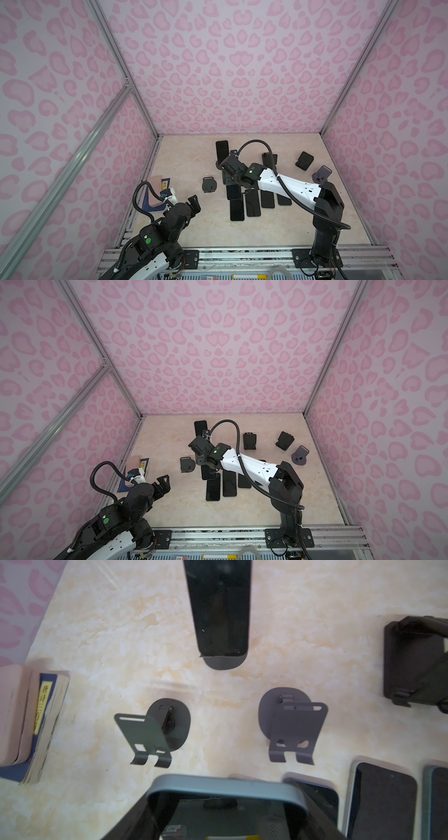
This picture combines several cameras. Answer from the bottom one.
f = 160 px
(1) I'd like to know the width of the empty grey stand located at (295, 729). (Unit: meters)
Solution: 0.083 m or so.
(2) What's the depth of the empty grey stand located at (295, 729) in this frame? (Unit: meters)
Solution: Estimated at 0.196 m.
